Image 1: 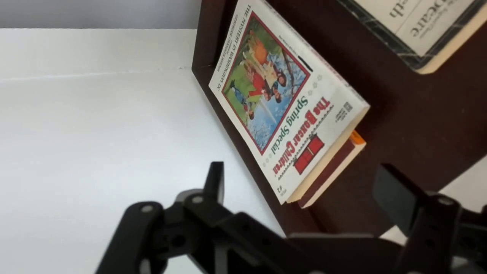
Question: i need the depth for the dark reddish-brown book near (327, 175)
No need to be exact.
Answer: 25 cm

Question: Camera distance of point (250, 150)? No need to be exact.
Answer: 34 cm

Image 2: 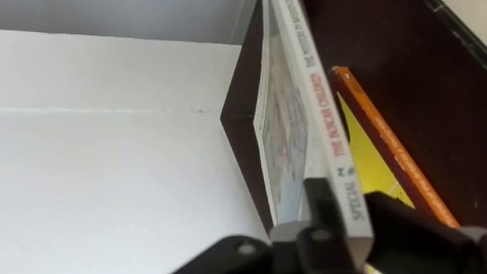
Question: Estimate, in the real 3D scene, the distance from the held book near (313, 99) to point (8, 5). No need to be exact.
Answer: 144 cm

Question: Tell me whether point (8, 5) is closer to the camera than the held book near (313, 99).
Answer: No

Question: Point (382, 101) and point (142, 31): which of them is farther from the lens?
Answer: Point (142, 31)

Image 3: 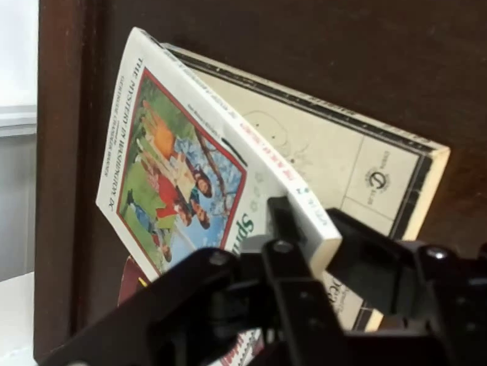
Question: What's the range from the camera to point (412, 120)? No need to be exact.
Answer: 19 cm

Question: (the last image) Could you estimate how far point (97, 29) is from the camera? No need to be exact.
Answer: 33 cm

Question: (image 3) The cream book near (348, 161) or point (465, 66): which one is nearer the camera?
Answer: Point (465, 66)

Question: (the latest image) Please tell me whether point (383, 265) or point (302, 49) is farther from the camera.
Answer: Point (302, 49)

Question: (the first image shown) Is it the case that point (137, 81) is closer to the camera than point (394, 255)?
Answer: No

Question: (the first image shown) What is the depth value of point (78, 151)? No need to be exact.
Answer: 34 cm

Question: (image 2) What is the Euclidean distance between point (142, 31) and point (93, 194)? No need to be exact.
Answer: 126 cm

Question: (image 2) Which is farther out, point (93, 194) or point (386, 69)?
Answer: Point (93, 194)

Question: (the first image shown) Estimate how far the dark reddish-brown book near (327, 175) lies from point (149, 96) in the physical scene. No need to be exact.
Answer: 31 cm

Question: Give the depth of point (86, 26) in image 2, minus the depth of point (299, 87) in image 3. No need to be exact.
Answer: 131 cm

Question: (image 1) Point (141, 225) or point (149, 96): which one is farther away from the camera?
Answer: Point (149, 96)

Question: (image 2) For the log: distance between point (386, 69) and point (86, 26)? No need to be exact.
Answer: 137 cm

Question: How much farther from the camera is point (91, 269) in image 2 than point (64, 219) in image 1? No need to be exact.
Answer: 9 cm

